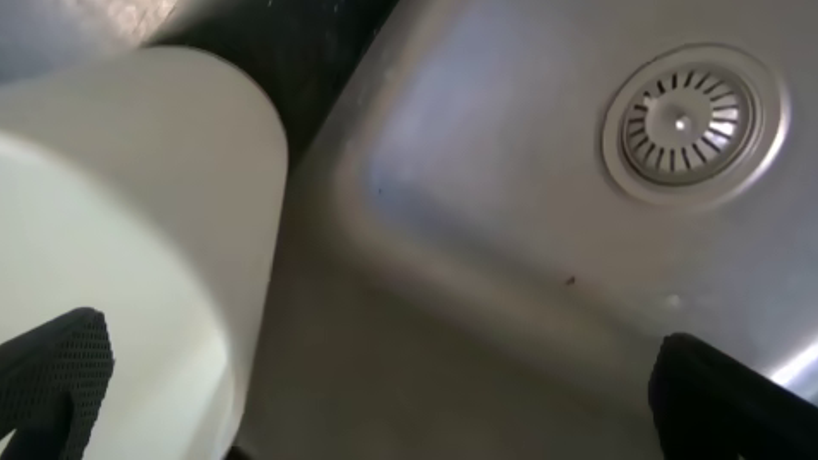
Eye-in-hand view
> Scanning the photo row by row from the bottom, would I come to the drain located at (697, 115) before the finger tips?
no
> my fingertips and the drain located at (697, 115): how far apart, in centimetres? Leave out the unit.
11.5
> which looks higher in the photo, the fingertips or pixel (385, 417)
the fingertips
